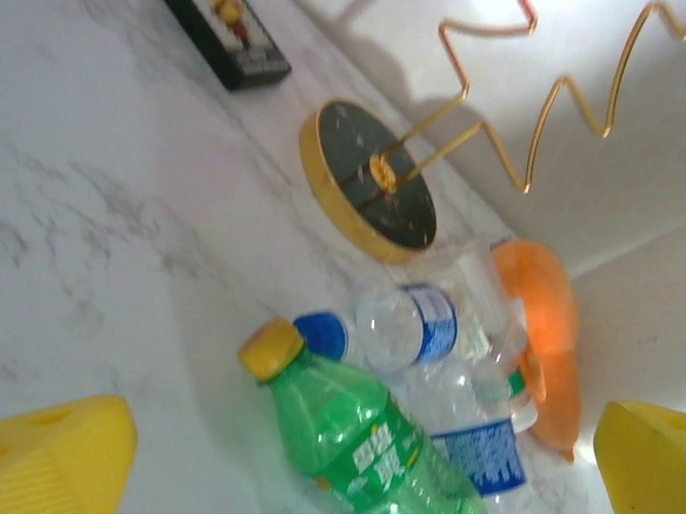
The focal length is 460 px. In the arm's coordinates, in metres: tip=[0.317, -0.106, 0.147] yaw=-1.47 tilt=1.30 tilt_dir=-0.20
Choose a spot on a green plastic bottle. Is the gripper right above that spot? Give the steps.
Green plastic bottle: pixel (350, 439)
Going straight down, the gripper lands at: (101, 506)
Offset right in the image ≈ 0.081 m
Offset up in the image ≈ 0.035 m
Image right, in the arm's axes = (cos(yaw), sin(yaw)) = (cos(-1.47), sin(-1.47)) = (0.101, -0.995)
Image up, in the arm's axes = (-sin(yaw), cos(yaw)) = (0.995, 0.101)
Move = offset right · image right + offset up · image up = 0.081 · (0.101, -0.995) + 0.035 · (0.995, 0.101) = (0.043, -0.077) m
New position = tip + move = (0.317, -0.106) + (0.043, -0.077) = (0.360, -0.183) m
Length of the move = √(0.043² + (-0.077)²) = 0.088 m
Lined up (within 0.02 m)? 0.088 ≥ 0.02, so no
